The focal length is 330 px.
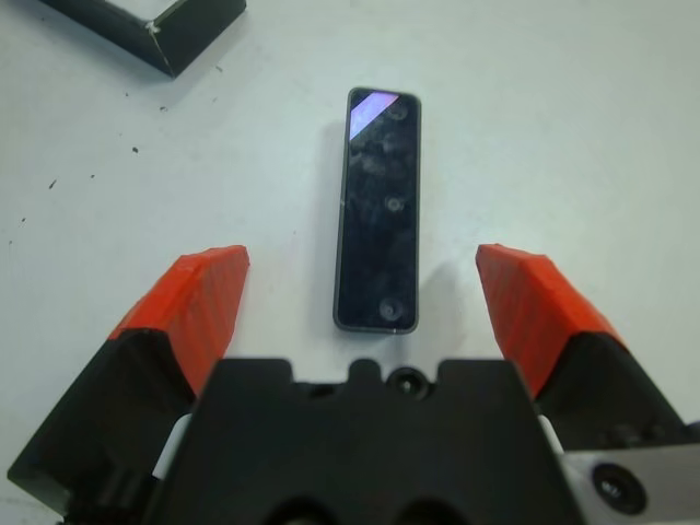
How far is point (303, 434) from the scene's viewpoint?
1.92 inches

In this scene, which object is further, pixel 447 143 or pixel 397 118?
pixel 447 143

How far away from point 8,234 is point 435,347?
0.15 m

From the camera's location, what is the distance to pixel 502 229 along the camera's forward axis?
13.1 cm

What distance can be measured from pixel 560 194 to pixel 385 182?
81 mm

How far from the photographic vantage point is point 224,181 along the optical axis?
0.12 meters

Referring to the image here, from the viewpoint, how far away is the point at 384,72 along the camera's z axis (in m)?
0.14

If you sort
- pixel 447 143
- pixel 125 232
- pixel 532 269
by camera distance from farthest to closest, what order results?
pixel 447 143 > pixel 125 232 > pixel 532 269

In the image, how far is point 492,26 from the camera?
0.15m

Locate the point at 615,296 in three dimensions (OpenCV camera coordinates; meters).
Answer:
(0.103, 0.006, 0.131)

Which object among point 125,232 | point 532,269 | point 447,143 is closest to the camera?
point 532,269

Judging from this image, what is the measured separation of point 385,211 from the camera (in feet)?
0.36

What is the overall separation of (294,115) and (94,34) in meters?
0.09

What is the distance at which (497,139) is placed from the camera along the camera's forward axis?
140 millimetres

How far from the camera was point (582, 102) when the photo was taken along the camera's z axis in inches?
5.89

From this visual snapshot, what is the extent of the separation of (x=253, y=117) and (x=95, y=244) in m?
0.07

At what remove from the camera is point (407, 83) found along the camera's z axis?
0.14 meters

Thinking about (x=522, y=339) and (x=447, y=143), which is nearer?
(x=522, y=339)

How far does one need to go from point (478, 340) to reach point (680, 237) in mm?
108

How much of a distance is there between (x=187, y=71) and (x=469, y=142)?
0.387 ft

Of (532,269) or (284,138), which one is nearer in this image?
(532,269)

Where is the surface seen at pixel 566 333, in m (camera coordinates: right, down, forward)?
(0.047, 0.012, 0.074)

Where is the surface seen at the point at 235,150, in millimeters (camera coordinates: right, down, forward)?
(-47, -50, 124)
